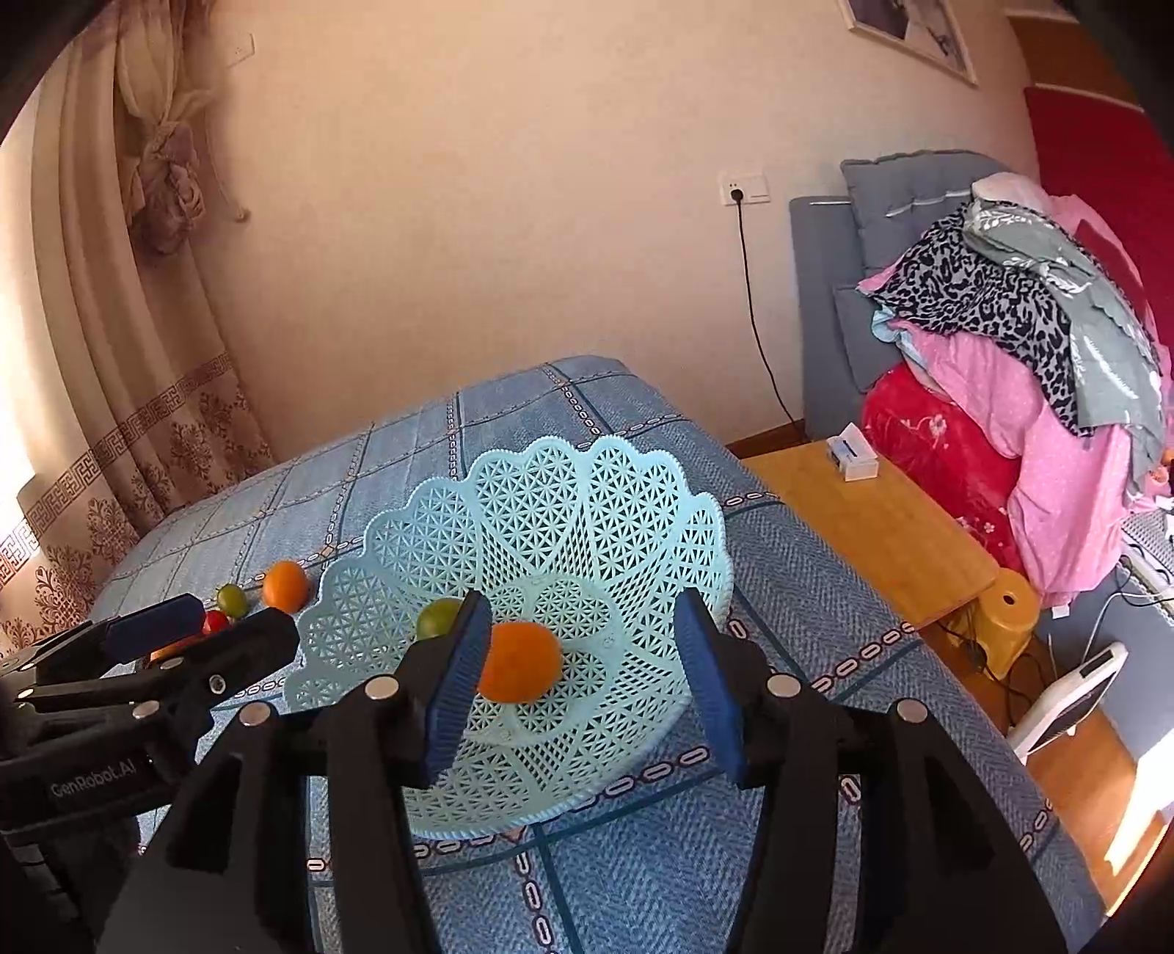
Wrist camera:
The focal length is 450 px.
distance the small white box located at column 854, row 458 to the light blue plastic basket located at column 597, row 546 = 90.6 centimetres
